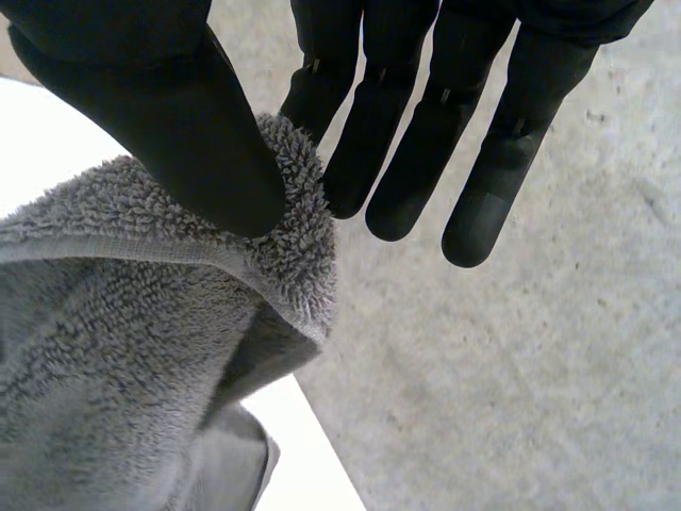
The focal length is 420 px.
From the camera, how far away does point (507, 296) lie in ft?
1.931

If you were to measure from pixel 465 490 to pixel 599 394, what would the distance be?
9.08 inches

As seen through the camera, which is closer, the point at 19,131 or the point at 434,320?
the point at 19,131

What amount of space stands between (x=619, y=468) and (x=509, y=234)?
1.118 feet

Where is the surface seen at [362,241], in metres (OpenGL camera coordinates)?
(0.039, 0.017, -0.644)

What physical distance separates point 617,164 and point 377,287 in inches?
14.34

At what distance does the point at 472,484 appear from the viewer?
0.599 meters

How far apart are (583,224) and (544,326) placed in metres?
0.148

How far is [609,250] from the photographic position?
0.553 m

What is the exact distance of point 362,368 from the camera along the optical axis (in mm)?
643

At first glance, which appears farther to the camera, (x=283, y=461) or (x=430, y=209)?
(x=430, y=209)

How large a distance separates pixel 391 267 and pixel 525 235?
19.3cm

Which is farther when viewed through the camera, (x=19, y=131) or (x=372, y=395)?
(x=372, y=395)

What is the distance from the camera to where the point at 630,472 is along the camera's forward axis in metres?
0.546

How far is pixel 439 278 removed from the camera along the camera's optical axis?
61.3 centimetres

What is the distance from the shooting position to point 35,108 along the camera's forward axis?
1.605 feet

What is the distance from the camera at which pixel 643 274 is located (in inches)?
21.36

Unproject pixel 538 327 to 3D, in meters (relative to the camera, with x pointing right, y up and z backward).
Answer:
(0.280, -0.104, -0.577)

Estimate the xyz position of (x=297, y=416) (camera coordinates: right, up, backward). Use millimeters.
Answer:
(-57, -240, -610)

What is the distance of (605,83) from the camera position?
0.553 metres

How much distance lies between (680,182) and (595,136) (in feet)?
0.381
